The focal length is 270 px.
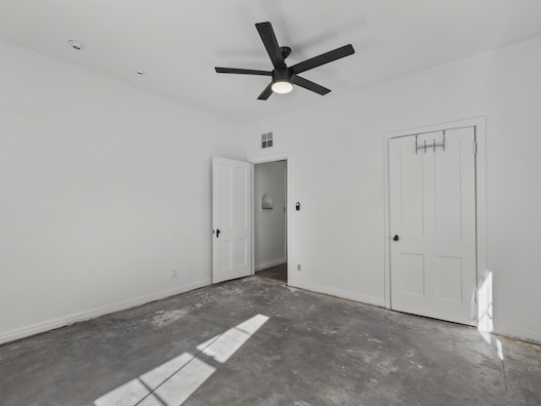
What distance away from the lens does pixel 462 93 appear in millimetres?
3231

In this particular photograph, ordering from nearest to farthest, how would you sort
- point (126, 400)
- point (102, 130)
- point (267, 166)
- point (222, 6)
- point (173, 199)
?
point (126, 400)
point (222, 6)
point (102, 130)
point (173, 199)
point (267, 166)

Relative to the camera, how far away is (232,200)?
16.0 ft

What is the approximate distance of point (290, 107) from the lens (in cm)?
450

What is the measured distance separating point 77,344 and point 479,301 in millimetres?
4230

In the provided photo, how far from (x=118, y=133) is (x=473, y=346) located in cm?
469

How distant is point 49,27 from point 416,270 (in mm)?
4723

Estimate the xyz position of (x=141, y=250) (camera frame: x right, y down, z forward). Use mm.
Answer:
(-1848, 679, 3740)

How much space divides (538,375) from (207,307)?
325 cm

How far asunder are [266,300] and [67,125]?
3.39m

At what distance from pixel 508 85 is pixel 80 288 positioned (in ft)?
17.3

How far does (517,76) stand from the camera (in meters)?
2.95

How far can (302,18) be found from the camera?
2.46 metres

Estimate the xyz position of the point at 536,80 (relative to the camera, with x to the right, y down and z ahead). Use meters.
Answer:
(2.63, -1.22, 2.88)

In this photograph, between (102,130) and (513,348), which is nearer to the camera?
(513,348)

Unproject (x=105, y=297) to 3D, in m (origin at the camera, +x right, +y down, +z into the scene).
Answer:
(-2.12, 1.21, 3.31)

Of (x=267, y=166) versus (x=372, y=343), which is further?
(x=267, y=166)

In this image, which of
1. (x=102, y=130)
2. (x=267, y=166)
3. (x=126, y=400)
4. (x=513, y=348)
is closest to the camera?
(x=126, y=400)

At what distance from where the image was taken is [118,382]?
2.00 meters

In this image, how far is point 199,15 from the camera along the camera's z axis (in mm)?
2372

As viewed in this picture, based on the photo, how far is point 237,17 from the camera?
7.92ft

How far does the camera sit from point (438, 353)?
2.57 meters

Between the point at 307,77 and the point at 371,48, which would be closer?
the point at 371,48
